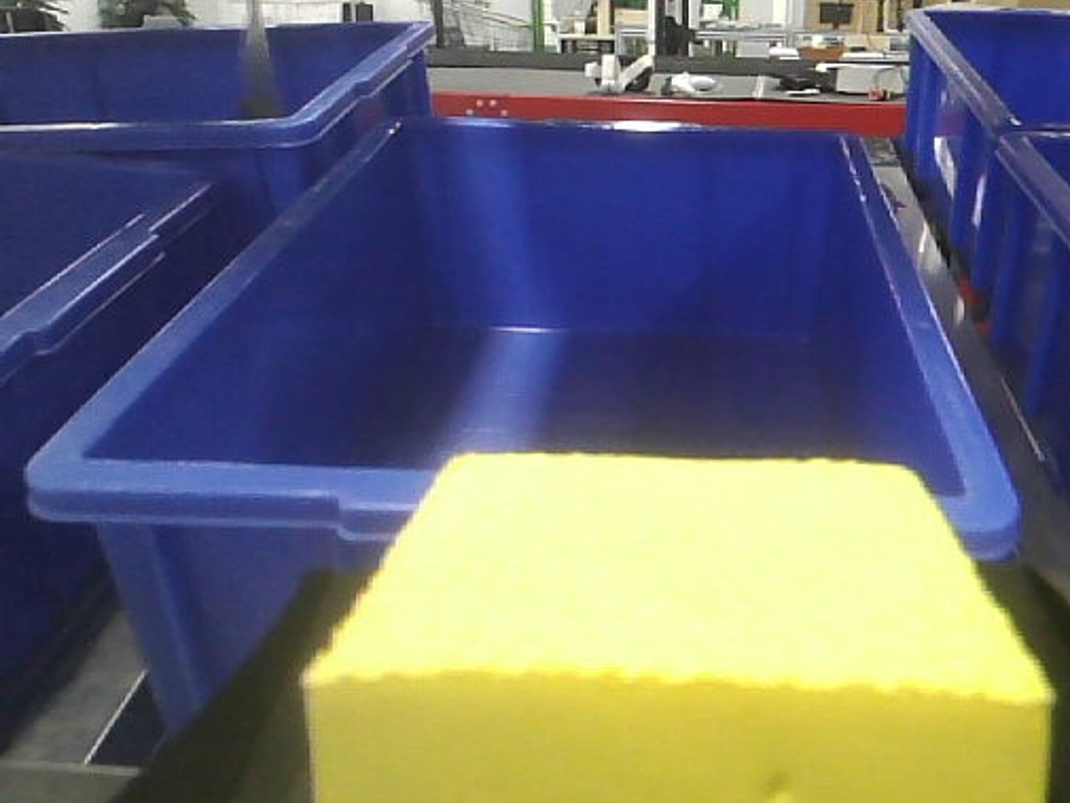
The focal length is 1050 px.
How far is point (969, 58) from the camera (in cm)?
113.5
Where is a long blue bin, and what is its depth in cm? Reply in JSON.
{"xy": [469, 293], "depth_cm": 81.4}
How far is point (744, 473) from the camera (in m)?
0.104
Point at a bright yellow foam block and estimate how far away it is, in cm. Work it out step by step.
Pixel: (615, 674)
Opposite edges: (308, 675), (1041, 675)
Apparent span = 1041 - 308 = 733 px
Real span ≈ 5.0 cm
Distance from the camera = focal length * real span / apparent span = 1050 * 5.0 / 733 = 7.2 cm
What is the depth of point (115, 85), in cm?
95.4
